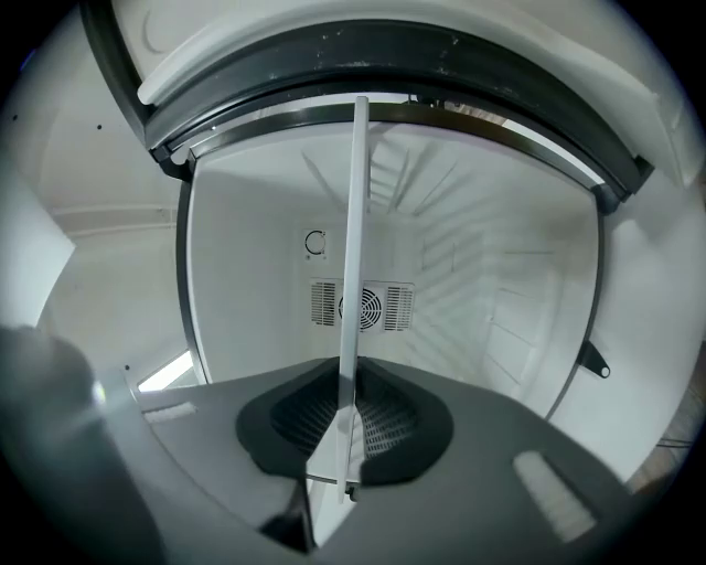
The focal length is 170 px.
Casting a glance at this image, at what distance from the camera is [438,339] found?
12.24 inches

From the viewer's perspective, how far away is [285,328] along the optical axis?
11.84 inches

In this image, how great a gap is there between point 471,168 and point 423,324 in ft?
0.914

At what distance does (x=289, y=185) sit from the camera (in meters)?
0.169

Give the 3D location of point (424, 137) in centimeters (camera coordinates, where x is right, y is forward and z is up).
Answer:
(4.8, 8.6, 9.5)

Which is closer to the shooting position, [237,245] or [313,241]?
[237,245]

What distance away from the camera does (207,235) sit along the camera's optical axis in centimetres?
13.4

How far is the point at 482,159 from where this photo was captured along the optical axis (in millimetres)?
92

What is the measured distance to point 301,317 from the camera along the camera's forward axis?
1.097 ft

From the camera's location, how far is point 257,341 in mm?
219

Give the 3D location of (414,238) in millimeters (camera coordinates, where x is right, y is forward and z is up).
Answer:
(115, 293, 75)

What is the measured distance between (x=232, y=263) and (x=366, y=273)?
21.6cm

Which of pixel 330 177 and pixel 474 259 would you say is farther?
pixel 474 259

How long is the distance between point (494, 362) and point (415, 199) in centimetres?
32.6

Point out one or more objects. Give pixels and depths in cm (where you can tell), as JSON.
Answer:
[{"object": "shelf", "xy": [355, 222], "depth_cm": 9.6}, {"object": "fan grille", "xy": [364, 306]}]

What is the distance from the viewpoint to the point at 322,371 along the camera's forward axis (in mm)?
88

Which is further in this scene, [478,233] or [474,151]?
[478,233]

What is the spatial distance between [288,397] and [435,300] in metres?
0.308
